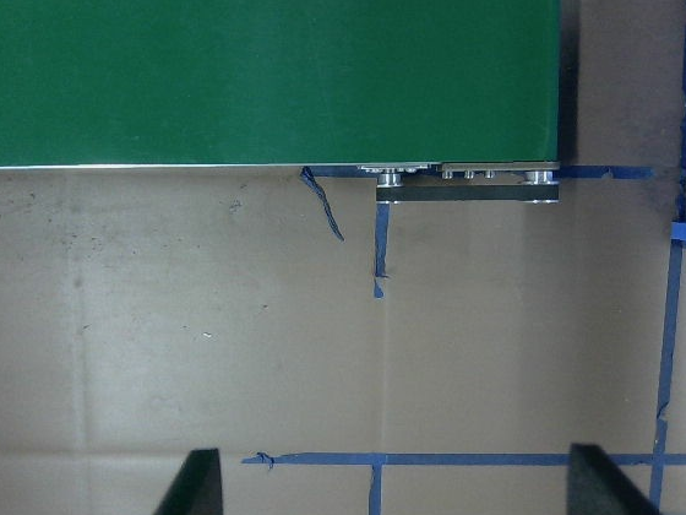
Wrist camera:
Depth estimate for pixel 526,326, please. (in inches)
18.1 in or so.

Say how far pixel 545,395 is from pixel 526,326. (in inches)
The distance is about 2.4 in.

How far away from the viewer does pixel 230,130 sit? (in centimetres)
Looks like 37.6 cm.

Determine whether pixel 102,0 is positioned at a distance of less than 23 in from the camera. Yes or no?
Yes.

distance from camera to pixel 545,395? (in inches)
Roughly 18.4 in.

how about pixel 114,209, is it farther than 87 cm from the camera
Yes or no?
No.

